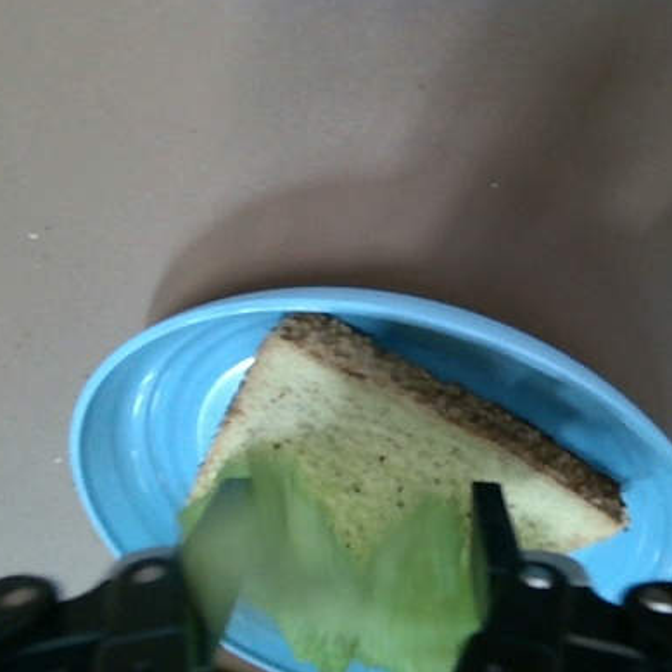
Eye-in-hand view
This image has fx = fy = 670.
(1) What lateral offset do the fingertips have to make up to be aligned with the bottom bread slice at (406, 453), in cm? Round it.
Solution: Roughly 1 cm right.
